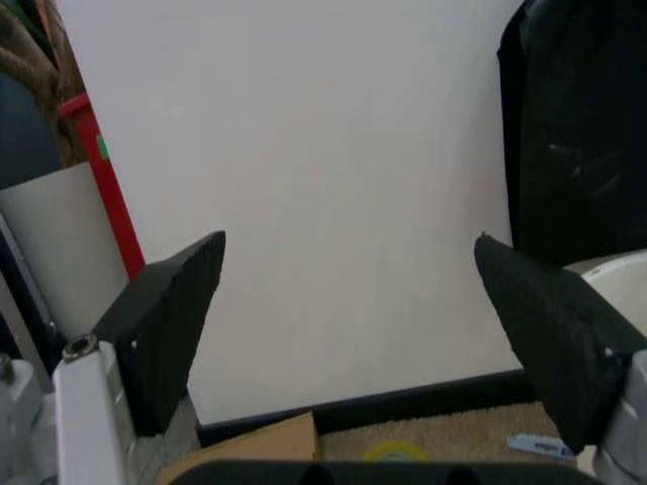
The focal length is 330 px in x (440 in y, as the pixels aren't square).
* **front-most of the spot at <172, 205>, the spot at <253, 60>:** The spot at <253, 60>.
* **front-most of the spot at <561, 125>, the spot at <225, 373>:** The spot at <561, 125>.
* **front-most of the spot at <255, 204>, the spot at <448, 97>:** The spot at <448, 97>.
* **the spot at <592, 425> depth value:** 7.4cm.
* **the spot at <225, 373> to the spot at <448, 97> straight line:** 55.5cm.
